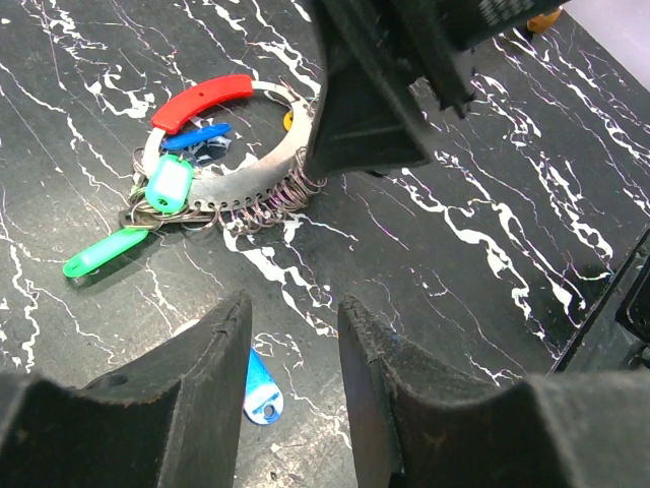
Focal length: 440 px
> If you ran np.fliplr on the photo, which side would the green tag at x=169, y=187 appear on, left or right?
right
> Sorting by position in the frame with the lowest in the image listed first, which of the green tag at x=169, y=187 or the red handle comes first?
the green tag
> Trimming the picture strip by strip from its top, does the red handle survive longer than the green tag at x=169, y=187?
no
